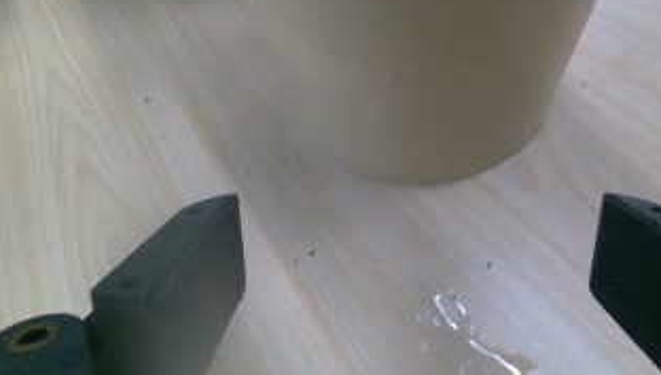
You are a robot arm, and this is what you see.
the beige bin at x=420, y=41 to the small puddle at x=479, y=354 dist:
11.1cm.
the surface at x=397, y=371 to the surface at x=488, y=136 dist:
9.7cm.
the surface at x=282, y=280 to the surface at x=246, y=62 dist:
13.5cm.
